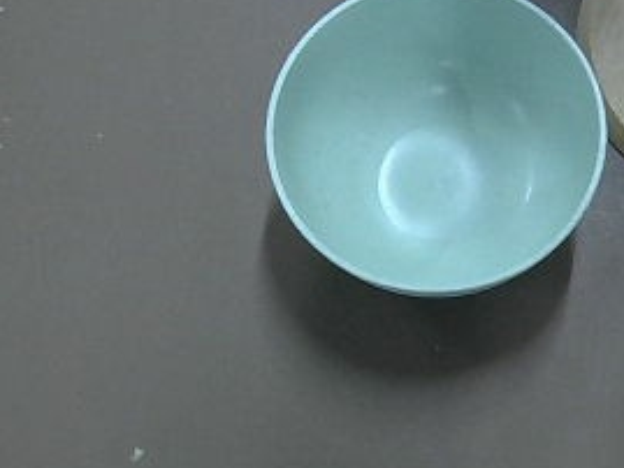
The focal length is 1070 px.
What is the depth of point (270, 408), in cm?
45.7
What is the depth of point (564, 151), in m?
0.442
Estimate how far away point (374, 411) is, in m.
0.456
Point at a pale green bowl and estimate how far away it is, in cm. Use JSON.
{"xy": [434, 117], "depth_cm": 47.0}
